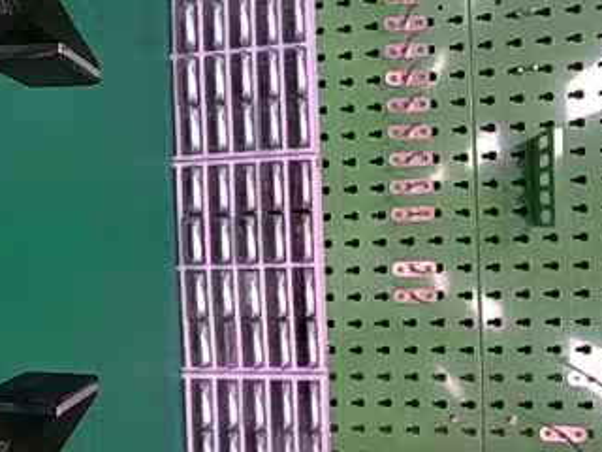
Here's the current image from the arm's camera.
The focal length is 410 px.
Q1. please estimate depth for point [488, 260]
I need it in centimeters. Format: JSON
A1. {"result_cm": 73.4}

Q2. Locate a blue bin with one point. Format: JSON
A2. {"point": null}

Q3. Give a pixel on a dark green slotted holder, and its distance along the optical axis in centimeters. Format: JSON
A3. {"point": [542, 179], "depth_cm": 69.6}

